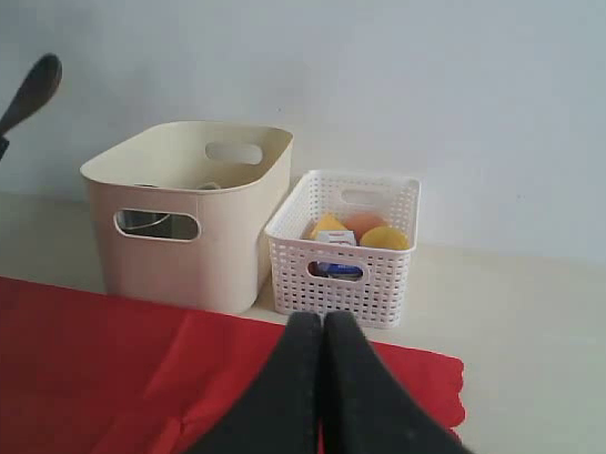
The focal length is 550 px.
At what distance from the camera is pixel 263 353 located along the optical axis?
486 millimetres

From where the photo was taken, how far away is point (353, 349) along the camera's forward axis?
9.8 centimetres

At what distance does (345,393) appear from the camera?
0.085m

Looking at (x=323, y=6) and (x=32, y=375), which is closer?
(x=32, y=375)

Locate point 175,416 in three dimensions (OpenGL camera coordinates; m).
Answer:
(-0.095, -0.141, -0.422)

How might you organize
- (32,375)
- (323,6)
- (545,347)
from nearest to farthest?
(32,375), (545,347), (323,6)

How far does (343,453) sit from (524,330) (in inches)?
20.57

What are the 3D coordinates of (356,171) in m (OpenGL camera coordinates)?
(0.069, 0.071, -0.698)

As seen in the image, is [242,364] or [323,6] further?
[323,6]

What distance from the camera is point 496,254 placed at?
691 millimetres

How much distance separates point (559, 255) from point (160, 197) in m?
0.489

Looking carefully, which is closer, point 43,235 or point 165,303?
point 165,303

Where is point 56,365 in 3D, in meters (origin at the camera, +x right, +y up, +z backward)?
(-0.205, -0.115, -0.472)

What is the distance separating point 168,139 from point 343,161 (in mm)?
224

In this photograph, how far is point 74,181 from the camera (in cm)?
81.9

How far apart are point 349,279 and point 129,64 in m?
0.418

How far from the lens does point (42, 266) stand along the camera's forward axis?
649mm

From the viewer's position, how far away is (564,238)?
0.666m

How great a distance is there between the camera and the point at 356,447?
0.230 feet

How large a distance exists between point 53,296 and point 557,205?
22.22 inches

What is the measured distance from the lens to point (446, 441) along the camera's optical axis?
7.2 cm

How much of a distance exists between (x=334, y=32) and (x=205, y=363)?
1.281 feet

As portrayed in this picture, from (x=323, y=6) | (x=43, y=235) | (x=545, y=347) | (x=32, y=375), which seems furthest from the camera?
(x=43, y=235)
